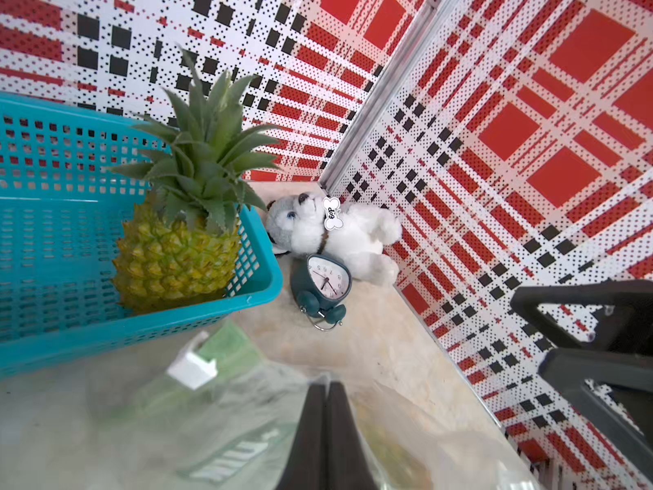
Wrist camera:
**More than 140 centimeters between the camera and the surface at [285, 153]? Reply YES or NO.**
NO

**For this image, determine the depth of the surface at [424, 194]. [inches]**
Close to 24.3 inches.

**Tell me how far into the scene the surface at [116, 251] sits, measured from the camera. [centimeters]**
33.7 centimeters.

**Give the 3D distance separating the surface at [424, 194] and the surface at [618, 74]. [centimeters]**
About 32.7 centimeters apart.

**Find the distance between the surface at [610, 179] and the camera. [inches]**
It's about 16.8 inches away.

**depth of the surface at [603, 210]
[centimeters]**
Around 43.7 centimeters.

